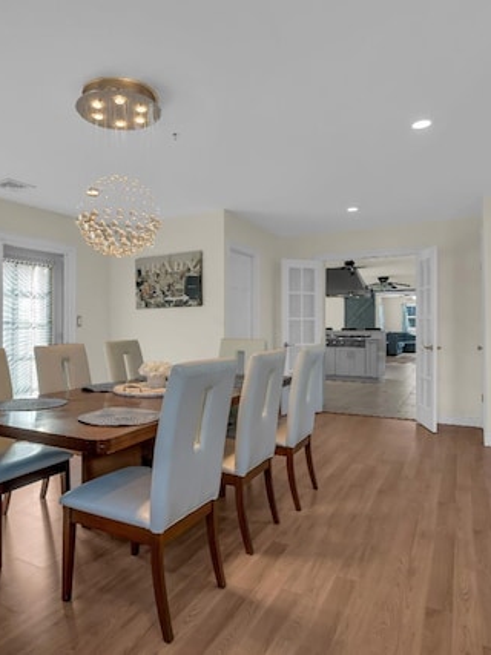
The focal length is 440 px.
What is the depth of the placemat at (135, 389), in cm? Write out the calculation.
Endpoints: (113, 387), (165, 392)
Real size ≈ 31.1 cm
Apparent size = √((165 − 113)² + (392 − 387)²) = 52 px
Depth = focal length × real size / apparent size = 440 × 31.1 / 52 = 263.2 cm
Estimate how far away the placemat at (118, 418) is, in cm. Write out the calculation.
Endpoints: (78, 417), (159, 416)
Real size ≈ 36.5 cm
Apparent size = √((159 − 78)² + (417 − 416)²) = 81 px
Depth = focal length × real size / apparent size = 440 × 36.5 / 81 = 198.3 cm
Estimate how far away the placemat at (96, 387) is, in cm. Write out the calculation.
Endpoints: (81, 387), (114, 387)
Real size ≈ 21.1 cm
Apparent size = 114 − 81 = 33 px
Depth = focal length × real size / apparent size = 440 × 21.1 / 33 = 281.3 cm
